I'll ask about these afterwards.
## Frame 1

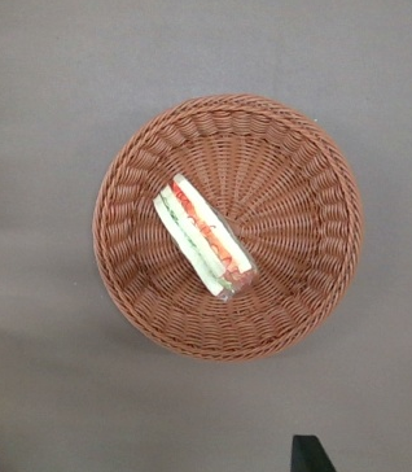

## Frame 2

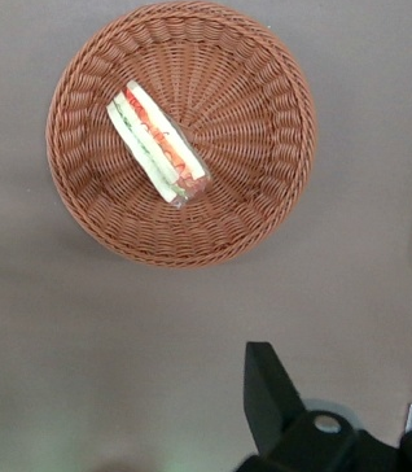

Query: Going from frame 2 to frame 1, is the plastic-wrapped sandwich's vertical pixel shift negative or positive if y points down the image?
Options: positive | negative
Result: positive
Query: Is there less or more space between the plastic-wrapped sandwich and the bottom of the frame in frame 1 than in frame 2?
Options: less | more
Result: less
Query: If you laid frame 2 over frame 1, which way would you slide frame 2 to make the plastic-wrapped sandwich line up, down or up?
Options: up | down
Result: down
